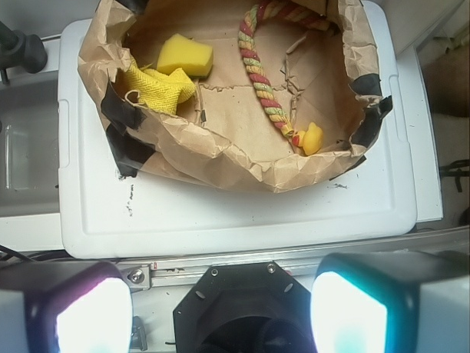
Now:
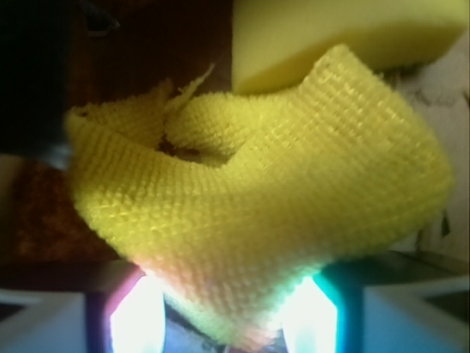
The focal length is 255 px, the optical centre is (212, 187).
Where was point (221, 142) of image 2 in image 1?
[146, 84]
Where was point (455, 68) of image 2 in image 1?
[210, 79]
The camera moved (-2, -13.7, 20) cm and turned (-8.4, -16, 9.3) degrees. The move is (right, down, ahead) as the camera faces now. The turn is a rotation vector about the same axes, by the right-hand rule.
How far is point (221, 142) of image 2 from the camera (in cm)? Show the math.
Match in image 1: (146, 84)
Lens distortion: small
Without the rotation = (146, 84) rotated by (8.4, 16, -9.3) degrees = (197, 50)
Parallax in y = 50 - 142 = -92 px
Pixels from centre = 50 - 187 = -137 px
Depth = (focal length · move down - pixels from centre · move ahead) / parallax = (255 · (-13.7) - (-137) · 20) / (-92) = (-3493.5 - (-2740)) / (-92) = -753.5 / (-92) = 8.2 cm
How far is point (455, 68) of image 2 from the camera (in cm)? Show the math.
Match in image 1: (210, 79)
Lens distortion: too large to triangulate
Depth by eye ≈ 6.6 cm
